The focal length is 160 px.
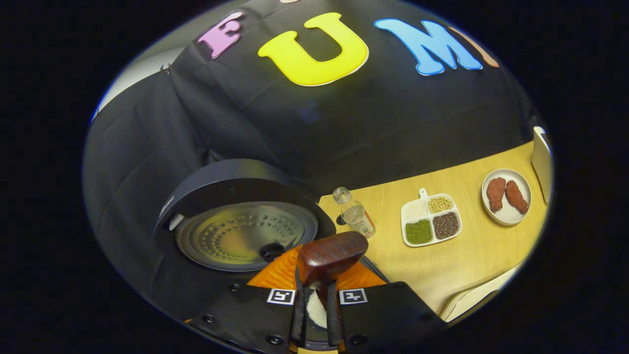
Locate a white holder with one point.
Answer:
(540, 162)

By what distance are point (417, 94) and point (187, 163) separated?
3.227 feet

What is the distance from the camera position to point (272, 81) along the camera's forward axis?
0.413m

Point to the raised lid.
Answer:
(243, 226)

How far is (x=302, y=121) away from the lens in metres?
0.488

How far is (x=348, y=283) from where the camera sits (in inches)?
3.01

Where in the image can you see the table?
[462, 260]

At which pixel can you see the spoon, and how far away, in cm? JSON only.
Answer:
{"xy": [330, 255], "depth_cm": 6.9}

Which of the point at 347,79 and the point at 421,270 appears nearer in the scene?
the point at 421,270

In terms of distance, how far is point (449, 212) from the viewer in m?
0.293

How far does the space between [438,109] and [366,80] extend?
256mm

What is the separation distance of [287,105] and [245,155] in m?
0.289

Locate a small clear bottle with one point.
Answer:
(355, 216)

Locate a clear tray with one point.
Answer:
(471, 300)

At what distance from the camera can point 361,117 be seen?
443 mm

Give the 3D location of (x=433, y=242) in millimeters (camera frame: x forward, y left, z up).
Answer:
(267, -275, -167)

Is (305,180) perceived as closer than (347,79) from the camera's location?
No

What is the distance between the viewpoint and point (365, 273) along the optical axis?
0.284 ft

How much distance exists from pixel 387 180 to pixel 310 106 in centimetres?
40.7

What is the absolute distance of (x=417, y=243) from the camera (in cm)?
29.5

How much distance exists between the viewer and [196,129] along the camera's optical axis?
55.3 centimetres

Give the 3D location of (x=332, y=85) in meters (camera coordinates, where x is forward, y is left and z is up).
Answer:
(0.394, -0.048, 0.316)

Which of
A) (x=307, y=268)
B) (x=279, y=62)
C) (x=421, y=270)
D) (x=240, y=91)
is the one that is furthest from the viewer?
(x=240, y=91)
